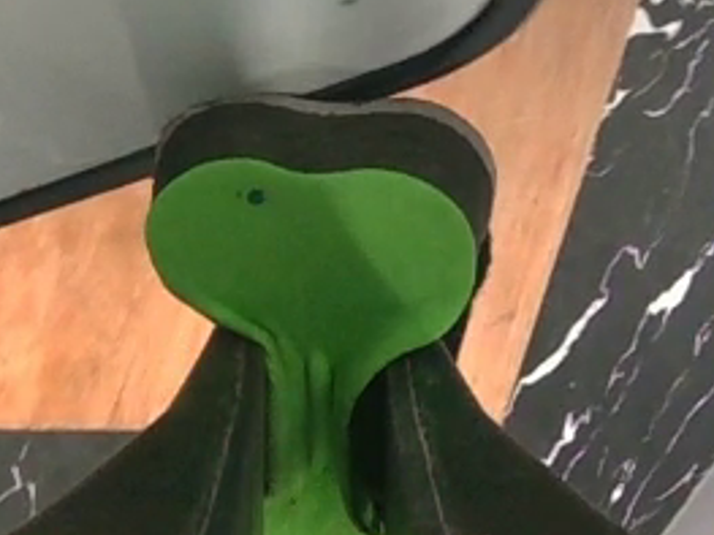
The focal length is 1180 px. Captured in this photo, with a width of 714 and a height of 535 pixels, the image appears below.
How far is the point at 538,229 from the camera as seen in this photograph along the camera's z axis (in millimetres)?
368

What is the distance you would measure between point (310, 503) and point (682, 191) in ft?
1.132

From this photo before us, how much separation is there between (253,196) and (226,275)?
11 mm

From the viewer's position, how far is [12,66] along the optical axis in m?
0.120

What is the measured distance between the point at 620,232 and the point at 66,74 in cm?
32.9

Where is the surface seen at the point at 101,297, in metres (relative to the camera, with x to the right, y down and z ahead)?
(-0.058, 0.006, 0.266)

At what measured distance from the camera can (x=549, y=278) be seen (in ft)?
1.332

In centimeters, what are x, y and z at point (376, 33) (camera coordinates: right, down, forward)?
(0.2, -2.4, 12.0)

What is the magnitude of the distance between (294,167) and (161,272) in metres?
0.020

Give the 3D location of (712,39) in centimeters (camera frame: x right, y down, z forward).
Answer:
(13.0, -8.4, 42.7)

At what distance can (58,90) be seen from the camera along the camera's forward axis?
0.410ft

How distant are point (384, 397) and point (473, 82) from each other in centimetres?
21.8

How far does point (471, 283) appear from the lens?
0.395 feet

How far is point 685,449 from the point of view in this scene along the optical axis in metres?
0.516

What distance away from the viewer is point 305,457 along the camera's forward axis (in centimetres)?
13.0

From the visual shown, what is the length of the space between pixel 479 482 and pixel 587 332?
0.347 metres

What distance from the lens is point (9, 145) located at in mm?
133

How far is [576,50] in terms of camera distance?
0.352m
